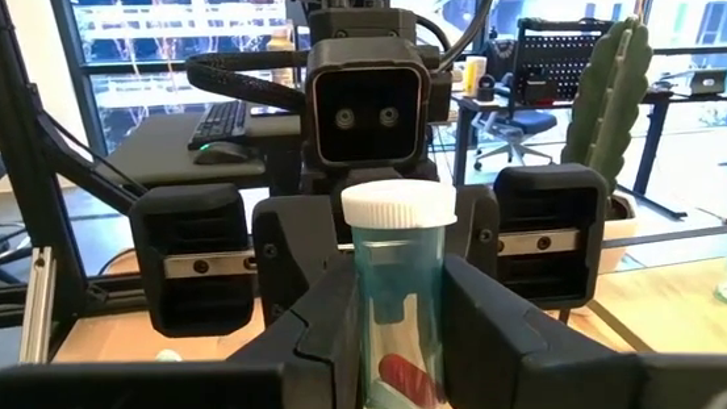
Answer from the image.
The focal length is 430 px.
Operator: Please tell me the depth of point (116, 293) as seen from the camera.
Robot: about 573 mm
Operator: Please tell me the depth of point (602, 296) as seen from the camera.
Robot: about 350 mm
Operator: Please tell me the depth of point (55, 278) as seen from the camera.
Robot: about 513 mm
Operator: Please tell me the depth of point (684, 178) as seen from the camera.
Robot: about 3215 mm
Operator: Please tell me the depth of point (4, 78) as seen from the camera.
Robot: about 425 mm
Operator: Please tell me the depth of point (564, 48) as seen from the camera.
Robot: about 2096 mm
